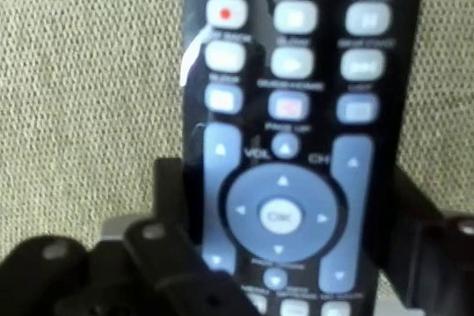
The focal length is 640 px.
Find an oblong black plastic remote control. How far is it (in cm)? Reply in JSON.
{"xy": [305, 65], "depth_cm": 13.5}
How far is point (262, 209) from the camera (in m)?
0.149
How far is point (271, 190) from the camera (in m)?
0.147
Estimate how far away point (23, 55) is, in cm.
30.6
